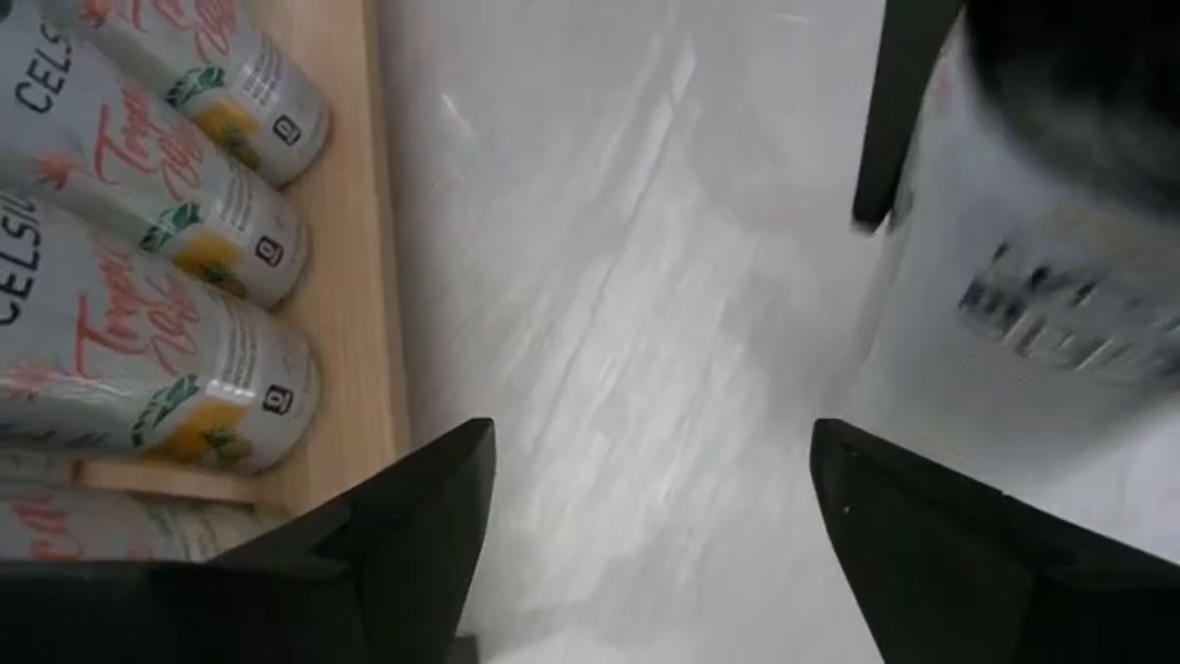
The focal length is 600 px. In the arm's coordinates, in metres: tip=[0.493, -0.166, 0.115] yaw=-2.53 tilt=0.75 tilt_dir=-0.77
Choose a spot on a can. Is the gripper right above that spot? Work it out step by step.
Can: pixel (104, 155)
Where the gripper would land: (677, 508)
Offset right in the picture: about -0.137 m
Offset up in the picture: about 0.075 m
Picture right, in the arm's axes = (cos(yaw), sin(yaw)) = (cos(-2.53), sin(-2.53)) = (-0.819, -0.574)
Picture up, in the arm's axes = (-sin(yaw), cos(yaw)) = (0.574, -0.819)
Move = offset right * picture right + offset up * picture up = -0.137 * (-0.819, -0.574) + 0.075 * (0.574, -0.819) = (0.155, 0.017) m
Goal = tip + move = (0.493, -0.166) + (0.155, 0.017) = (0.648, -0.149) m
Length of the move = sqrt(0.155^2 + 0.017^2) = 0.156 m
Lined up (within 0.02 m)? 0.156 >= 0.02, so no
